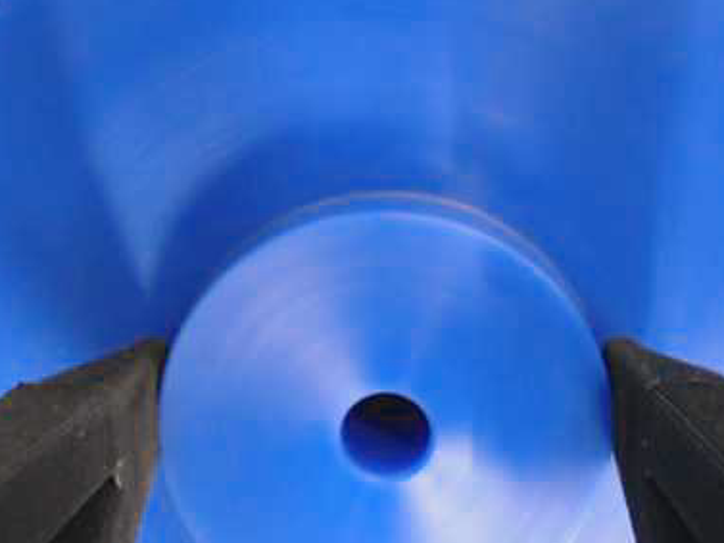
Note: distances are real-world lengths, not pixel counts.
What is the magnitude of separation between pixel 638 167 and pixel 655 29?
0.74 inches

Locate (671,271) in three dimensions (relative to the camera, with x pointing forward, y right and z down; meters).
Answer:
(0.171, 0.044, 0.000)

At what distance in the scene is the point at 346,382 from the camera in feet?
0.526

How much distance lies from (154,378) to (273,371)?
1.5cm

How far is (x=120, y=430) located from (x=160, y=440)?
21 mm

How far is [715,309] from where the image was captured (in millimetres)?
172

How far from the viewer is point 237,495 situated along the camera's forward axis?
16.5 cm

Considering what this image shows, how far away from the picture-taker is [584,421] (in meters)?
0.160

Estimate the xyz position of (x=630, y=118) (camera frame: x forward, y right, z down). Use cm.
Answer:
(16.6, 3.7, -2.1)

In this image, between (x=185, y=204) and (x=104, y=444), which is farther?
(x=185, y=204)

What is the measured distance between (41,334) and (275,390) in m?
0.037

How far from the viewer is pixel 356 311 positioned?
15.8 centimetres

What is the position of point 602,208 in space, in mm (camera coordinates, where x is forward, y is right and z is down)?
(169, 33, -9)

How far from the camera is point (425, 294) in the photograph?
15.7cm

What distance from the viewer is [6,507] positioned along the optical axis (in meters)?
0.108

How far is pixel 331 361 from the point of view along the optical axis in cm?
16.0

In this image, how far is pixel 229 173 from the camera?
0.169m

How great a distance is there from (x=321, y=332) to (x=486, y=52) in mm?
44

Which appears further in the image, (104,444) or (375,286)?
(375,286)
